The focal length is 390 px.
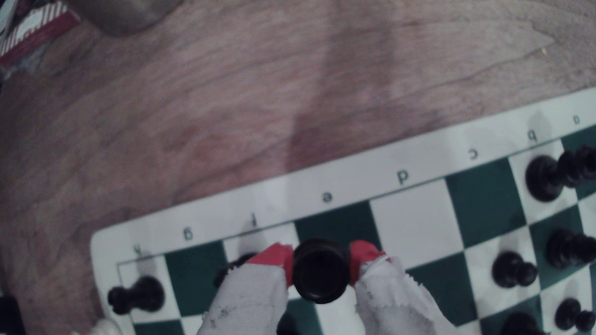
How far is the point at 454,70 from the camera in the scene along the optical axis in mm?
184

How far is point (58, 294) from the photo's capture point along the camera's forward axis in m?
0.203

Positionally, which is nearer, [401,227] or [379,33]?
[401,227]

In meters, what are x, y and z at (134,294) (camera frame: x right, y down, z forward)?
(-0.091, 0.061, 0.167)

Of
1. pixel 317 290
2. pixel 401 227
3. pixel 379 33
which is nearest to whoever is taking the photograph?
pixel 317 290

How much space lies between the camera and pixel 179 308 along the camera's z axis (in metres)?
0.185

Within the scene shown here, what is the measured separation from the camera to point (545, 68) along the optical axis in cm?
17.5

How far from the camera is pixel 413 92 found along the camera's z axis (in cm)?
18.6

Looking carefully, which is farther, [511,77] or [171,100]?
[171,100]

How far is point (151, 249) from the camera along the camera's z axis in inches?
7.62

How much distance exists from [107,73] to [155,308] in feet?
0.533

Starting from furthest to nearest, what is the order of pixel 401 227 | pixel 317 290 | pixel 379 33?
pixel 379 33
pixel 401 227
pixel 317 290

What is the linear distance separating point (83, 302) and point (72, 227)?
0.171 ft

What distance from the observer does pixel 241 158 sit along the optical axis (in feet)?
0.640

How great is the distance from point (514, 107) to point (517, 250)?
7.5 cm

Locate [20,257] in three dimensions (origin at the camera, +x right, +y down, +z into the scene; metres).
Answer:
(-0.247, 0.070, 0.217)

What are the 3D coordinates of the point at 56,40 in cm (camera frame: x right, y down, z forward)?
(-23.7, -12.5, 25.0)

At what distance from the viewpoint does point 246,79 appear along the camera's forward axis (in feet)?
0.667

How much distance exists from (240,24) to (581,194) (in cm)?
22.3

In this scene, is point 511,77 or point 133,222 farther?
point 133,222

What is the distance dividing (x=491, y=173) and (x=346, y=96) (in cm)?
8.4

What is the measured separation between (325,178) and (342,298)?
5.9 centimetres

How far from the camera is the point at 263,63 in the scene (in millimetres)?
203
